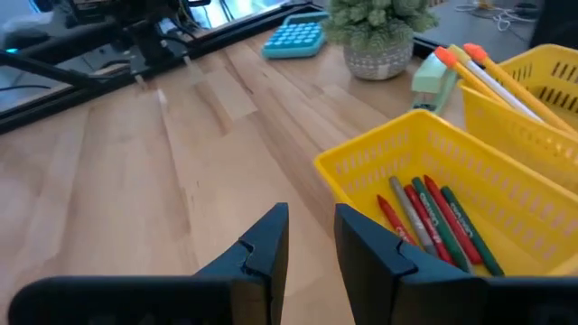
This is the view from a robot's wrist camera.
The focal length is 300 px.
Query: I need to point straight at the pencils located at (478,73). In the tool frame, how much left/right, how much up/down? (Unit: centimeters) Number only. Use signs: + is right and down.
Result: (+16.5, -4.0)
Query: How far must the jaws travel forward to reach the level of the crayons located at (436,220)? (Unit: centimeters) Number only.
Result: 10.4
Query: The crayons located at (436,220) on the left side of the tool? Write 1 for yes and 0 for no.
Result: 0
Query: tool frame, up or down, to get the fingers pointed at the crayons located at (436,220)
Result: down
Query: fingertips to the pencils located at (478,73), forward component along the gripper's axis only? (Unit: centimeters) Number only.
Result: 18.7
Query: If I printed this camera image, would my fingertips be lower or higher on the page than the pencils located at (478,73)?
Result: lower
